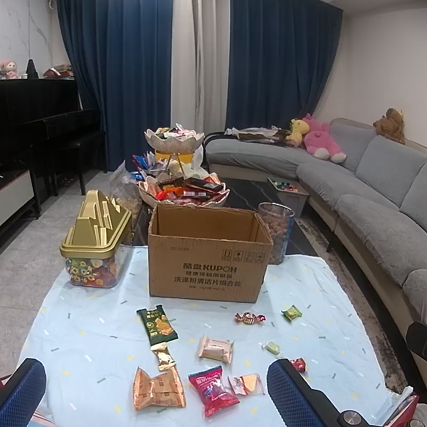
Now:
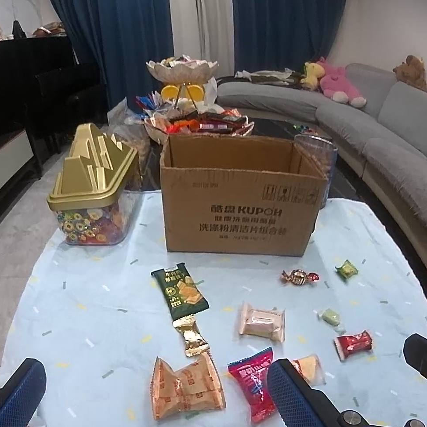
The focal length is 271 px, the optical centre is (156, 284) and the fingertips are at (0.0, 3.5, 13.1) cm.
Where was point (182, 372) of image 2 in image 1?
[156, 378]
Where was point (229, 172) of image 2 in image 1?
[197, 240]
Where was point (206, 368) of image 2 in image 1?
[172, 378]
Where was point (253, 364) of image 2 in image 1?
[206, 376]
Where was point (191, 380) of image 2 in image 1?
[161, 383]
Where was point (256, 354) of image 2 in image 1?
[209, 369]
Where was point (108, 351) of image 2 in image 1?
[102, 364]
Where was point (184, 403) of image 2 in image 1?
[156, 398]
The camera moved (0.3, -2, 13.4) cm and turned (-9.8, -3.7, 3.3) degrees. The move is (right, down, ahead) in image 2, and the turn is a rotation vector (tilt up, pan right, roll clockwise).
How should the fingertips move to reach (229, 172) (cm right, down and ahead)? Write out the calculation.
Same point in image 1: (197, 240)
Lens distortion: too large to triangulate
Depth by eye ≈ 31.1 cm
Right of the camera ≈ 9.2 cm
Down from the camera ≈ -14.0 cm
Offset = (right, down, depth) − fingertips = (9.2, -14.0, 31.1) − (0.0, 3.5, 13.1) = (9.2, -17.5, 18.0) cm
Is that point where the fingertips would close? no
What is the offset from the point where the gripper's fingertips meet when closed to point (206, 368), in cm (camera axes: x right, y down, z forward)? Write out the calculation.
Same point in image 1: (172, 378)
Lens distortion: small
Without the rotation = (172, 378) rotated by (9.8, 3.7, -3.3) degrees = (193, 327)
Parallax in y = 327 − 368 = -41 px
Pixels from centre = 327 − 284 = 43 px
Depth = (focal length × move down − pixels from centre × move ahead) ÷ parallax = (271 × (-2) − 43 × 13.4) ÷ (-41) = (-542 − 576.2) ÷ (-41) = -1118.2 ÷ (-41) = 27.3 cm
Right of the camera ≈ 5.3 cm
Down from the camera ≈ 8.9 cm
Offset = (right, down, depth) − fingertips = (5.3, 8.9, 27.3) − (0.0, 3.5, 13.1) = (5.3, 5.4, 14.2) cm
Is that point where the fingertips would close? no
